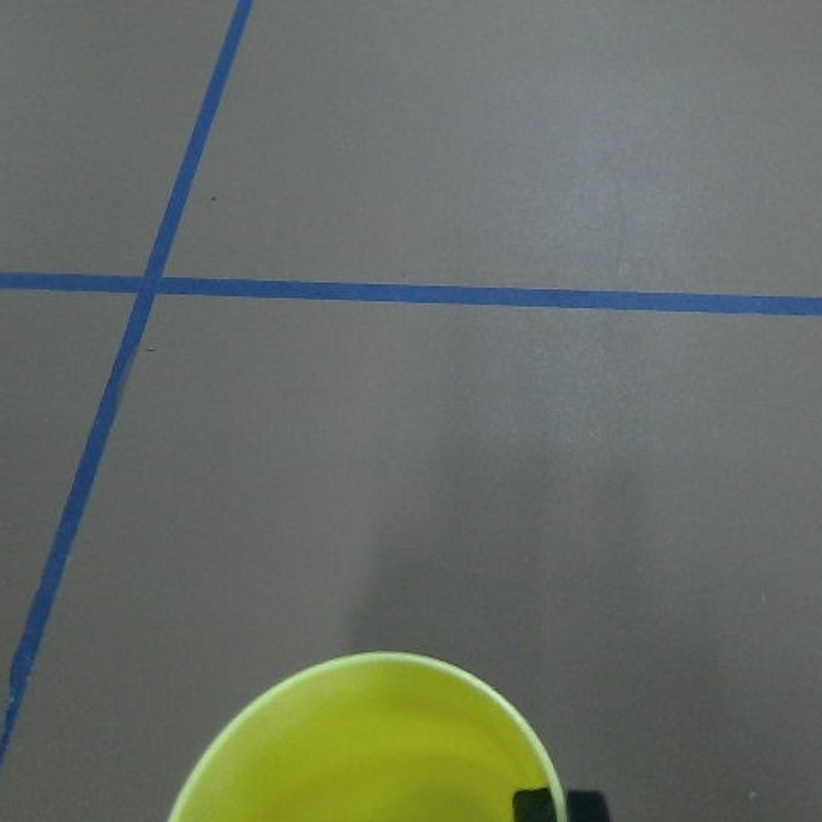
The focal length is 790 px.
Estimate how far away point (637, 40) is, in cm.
45.9
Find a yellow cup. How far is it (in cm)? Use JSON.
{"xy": [367, 737], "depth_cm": 21.4}
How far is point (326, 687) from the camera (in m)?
0.20
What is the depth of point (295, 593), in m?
0.34
